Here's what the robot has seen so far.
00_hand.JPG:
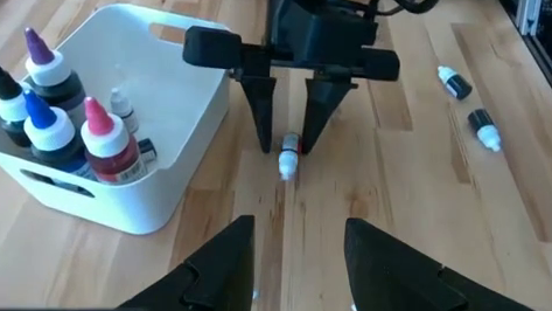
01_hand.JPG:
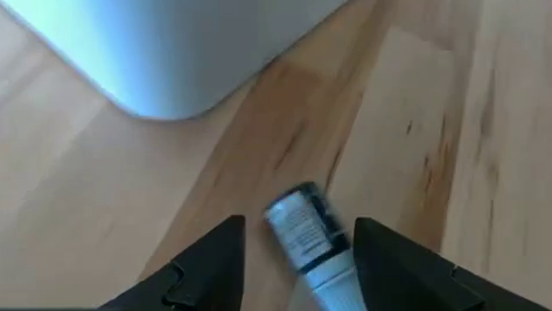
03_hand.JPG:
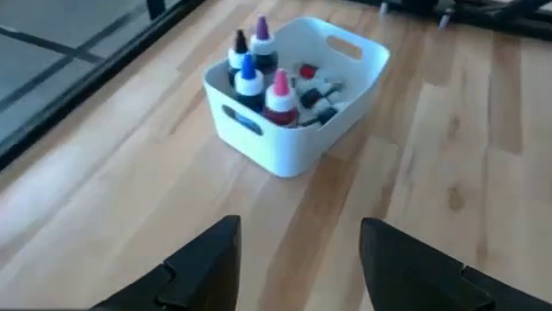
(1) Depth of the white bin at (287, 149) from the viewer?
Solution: Approx. 40.1 cm.
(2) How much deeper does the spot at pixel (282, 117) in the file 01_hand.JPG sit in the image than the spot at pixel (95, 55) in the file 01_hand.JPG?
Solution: Approx. 3.3 cm.
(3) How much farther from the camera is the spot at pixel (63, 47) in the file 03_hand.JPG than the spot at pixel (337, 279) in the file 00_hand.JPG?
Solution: 184.5 cm.
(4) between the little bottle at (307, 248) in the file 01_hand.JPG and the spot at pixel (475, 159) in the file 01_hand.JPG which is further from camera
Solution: The spot at pixel (475, 159) in the file 01_hand.JPG.
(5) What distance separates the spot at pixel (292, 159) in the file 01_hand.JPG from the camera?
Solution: Approx. 14.5 cm.
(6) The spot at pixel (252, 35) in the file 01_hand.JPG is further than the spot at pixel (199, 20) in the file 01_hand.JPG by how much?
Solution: Approx. 2.8 cm.
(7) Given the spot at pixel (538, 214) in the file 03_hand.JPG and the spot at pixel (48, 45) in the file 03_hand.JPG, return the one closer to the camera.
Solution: The spot at pixel (538, 214) in the file 03_hand.JPG.
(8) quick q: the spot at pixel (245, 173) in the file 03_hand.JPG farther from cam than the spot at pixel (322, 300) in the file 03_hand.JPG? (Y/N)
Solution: Y.
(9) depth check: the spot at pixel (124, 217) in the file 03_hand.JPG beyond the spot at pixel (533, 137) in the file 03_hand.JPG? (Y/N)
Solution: N.
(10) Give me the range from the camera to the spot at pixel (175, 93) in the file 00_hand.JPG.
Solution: Approx. 41.5 cm.
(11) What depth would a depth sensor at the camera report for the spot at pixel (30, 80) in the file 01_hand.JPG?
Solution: Approx. 14.1 cm.
